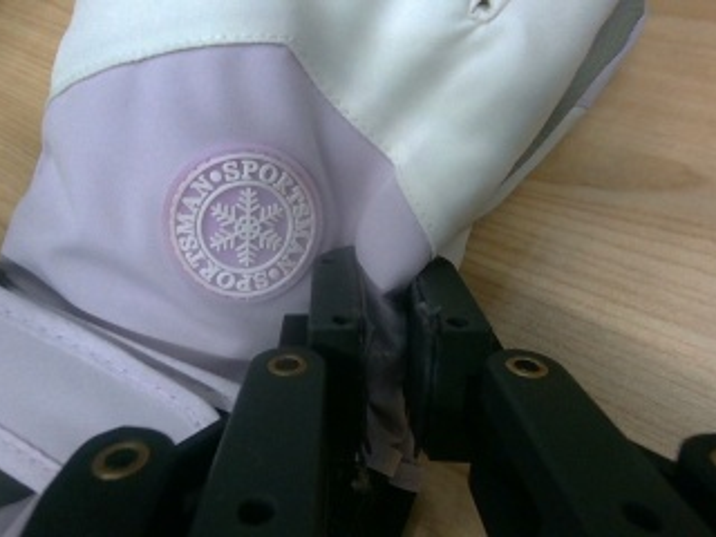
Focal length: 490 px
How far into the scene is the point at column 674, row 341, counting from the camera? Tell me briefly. 0.120 meters, roughly.
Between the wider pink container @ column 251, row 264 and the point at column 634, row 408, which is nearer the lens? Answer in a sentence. I'd need a view that shows the wider pink container, and this one doesn't.
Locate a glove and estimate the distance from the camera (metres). column 238, row 211, 0.087 meters
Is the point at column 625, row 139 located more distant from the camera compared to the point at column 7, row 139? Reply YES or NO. NO
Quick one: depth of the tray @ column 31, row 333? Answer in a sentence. I can't see the tray here.
